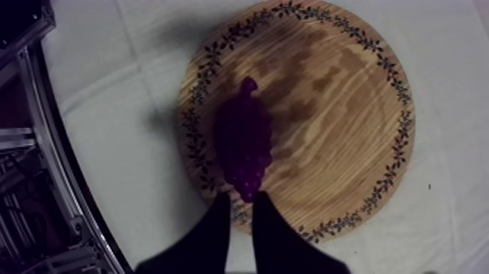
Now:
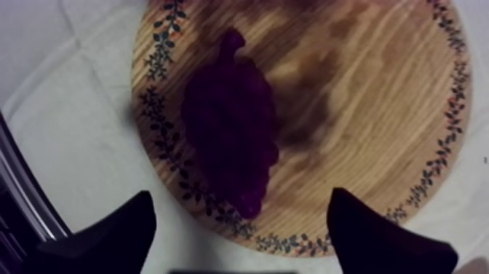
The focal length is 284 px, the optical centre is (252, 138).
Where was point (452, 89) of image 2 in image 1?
[398, 129]
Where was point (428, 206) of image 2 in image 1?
[378, 215]
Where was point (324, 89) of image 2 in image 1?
[304, 124]
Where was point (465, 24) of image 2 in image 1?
[411, 84]
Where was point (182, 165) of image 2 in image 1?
[204, 164]
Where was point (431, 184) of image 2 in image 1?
[380, 198]
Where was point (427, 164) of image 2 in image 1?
[377, 182]
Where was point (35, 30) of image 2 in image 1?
[103, 51]
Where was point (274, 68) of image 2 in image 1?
[273, 107]
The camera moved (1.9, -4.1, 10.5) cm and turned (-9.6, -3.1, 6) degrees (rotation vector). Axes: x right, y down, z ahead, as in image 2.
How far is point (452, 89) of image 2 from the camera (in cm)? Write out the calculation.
Same point in image 1: (398, 129)
Lens distortion: too large to triangulate
Depth by eye ≈ 21.0 cm
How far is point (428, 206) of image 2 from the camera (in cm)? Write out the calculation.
Same point in image 1: (378, 215)
Lens distortion: too large to triangulate
Depth by eye ≈ 24.7 cm
